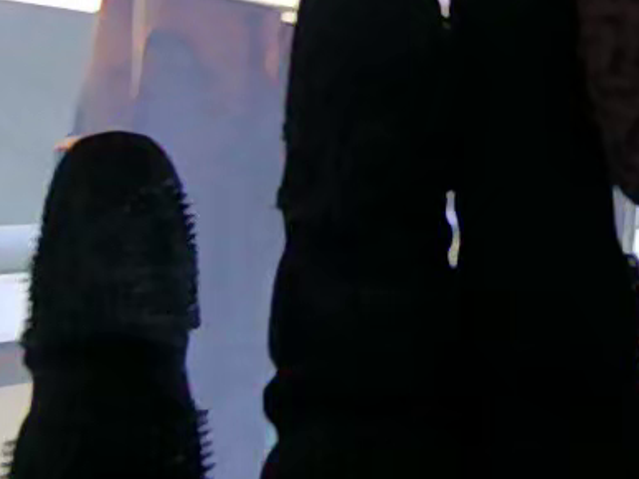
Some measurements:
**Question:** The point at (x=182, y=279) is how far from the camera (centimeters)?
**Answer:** 12.4 cm

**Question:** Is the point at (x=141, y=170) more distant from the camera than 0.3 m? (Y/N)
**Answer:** N

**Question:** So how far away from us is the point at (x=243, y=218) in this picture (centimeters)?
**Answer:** 44.9 cm

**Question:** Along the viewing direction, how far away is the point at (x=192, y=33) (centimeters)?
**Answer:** 42.3 cm

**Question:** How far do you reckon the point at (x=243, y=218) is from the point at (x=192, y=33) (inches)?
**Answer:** 3.5 in

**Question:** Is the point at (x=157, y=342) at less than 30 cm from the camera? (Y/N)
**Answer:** Y

